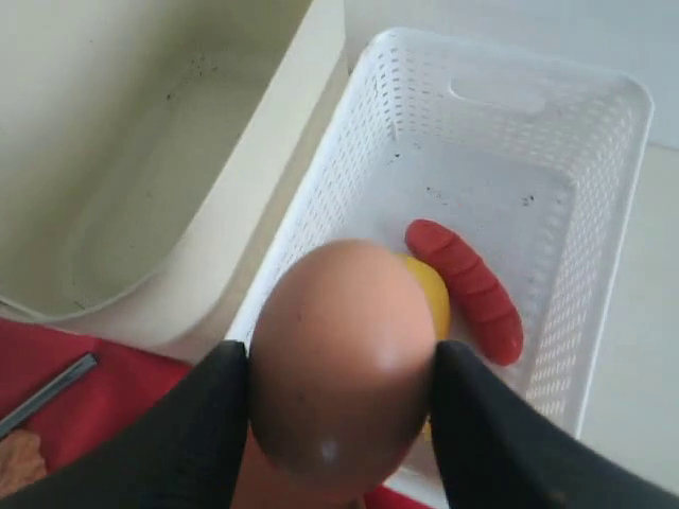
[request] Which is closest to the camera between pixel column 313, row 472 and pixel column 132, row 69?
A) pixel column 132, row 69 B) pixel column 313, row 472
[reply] B
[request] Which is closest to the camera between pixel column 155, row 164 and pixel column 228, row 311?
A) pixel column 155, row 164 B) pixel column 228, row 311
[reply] B
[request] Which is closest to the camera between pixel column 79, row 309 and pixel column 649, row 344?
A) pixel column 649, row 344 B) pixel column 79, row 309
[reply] A
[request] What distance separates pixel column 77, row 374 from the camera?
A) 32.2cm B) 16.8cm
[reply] A
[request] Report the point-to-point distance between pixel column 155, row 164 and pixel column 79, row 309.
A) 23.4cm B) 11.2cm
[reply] B
